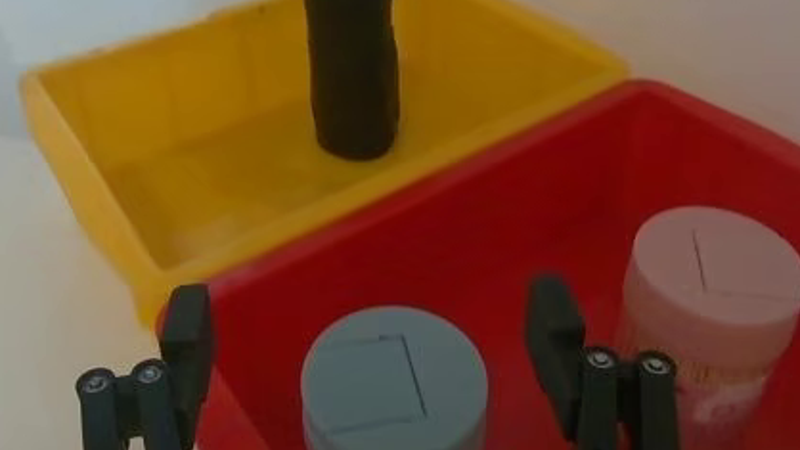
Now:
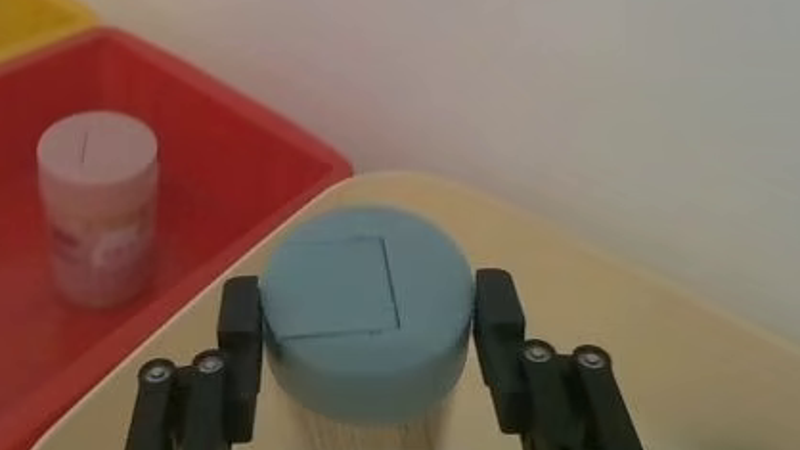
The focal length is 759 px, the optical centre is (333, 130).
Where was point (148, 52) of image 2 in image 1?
[708, 114]
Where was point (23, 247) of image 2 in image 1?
hidden
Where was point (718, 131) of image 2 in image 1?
out of view
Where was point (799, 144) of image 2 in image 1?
out of view
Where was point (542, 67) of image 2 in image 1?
out of view
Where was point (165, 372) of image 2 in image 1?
on the gripper
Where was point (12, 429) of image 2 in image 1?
out of view
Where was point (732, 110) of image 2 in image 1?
out of view
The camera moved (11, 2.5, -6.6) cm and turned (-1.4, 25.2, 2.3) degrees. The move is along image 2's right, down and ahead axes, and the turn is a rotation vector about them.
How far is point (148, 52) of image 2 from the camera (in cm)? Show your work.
Same point in image 1: (708, 114)
Lens distortion: small
Corrected for the turn = (708, 114) rotated by (1.4, -25.2, -2.3) degrees = (347, 91)
Disparity in x = 347 - 148 = 199 px
Pixels from centre = 347 - 333 = 14 px
Depth = (focal length × move right - pixels from centre × move ahead) / disparity = (759 × 11 - 14 × (-6.6)) / 199 = (8349 - (-92.4)) / 199 = 8441.4 / 199 = 42.4 cm
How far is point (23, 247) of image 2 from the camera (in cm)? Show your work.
Same point in image 1: hidden, so can't triangulate
Depth by eye ≈ 37.5 cm
